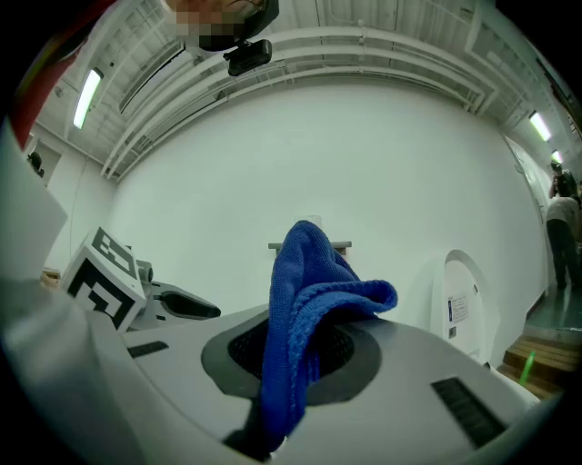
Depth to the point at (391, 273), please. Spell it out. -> Forty-eight centimetres
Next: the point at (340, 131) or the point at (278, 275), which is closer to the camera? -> The point at (278, 275)
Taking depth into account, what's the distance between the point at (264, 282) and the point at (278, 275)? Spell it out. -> Fifty-two centimetres
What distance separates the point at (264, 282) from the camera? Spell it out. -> Fifty-six centimetres
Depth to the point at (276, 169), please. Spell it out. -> Seventy centimetres
